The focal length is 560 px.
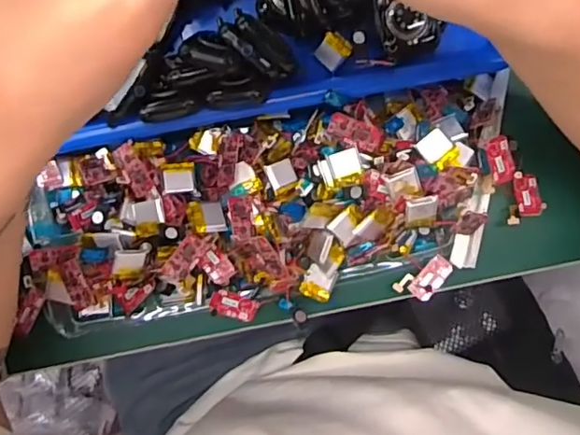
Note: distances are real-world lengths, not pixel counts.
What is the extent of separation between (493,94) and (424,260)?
115 mm

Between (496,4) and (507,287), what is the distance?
1.127 ft

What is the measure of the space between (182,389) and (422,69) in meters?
0.352

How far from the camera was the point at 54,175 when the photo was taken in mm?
341

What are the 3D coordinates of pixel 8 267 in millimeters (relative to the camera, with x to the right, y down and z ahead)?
(-122, 22, 248)

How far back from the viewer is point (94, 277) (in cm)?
33.3

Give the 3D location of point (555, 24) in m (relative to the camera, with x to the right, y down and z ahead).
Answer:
(0.097, -0.070, 0.200)

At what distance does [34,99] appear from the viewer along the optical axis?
147 millimetres

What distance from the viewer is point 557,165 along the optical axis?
35.3cm

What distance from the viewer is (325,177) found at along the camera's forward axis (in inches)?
12.86

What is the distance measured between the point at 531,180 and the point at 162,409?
1.220 ft

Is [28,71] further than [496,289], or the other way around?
[496,289]

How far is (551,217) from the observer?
352 millimetres

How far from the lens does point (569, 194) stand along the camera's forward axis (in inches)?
13.76

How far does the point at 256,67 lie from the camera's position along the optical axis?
0.305m

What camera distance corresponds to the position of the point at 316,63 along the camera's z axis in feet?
1.100

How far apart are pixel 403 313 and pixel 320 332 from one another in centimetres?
7.8

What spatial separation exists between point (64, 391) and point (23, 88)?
831mm

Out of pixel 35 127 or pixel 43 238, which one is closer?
pixel 35 127

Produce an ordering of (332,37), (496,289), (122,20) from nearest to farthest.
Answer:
(122,20)
(332,37)
(496,289)

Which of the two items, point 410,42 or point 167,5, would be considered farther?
point 410,42

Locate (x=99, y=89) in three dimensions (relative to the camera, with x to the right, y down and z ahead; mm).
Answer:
(-52, -35, 155)

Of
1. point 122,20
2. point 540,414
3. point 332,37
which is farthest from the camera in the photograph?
point 332,37
